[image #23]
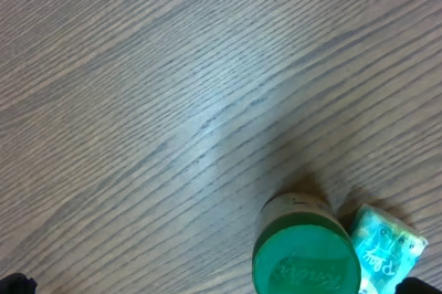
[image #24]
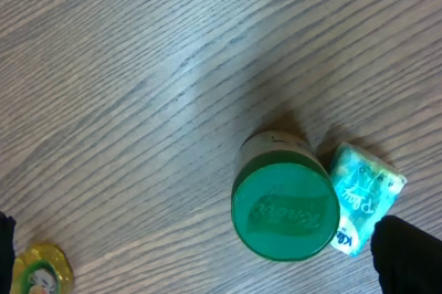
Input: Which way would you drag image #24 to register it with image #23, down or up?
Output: down
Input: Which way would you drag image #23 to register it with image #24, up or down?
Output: up
